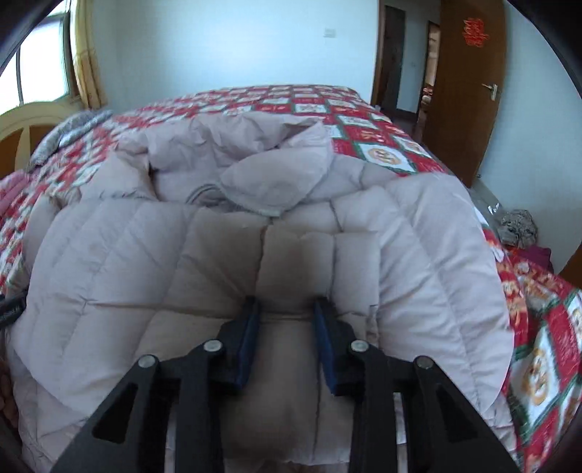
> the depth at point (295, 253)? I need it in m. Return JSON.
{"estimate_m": 0.12}
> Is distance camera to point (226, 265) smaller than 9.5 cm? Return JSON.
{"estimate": false}
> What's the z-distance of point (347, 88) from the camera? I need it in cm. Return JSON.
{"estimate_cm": 85}
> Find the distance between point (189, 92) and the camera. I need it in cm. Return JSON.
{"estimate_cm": 154}
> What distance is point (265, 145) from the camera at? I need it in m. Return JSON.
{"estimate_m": 0.20}
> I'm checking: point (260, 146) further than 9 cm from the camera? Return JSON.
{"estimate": true}
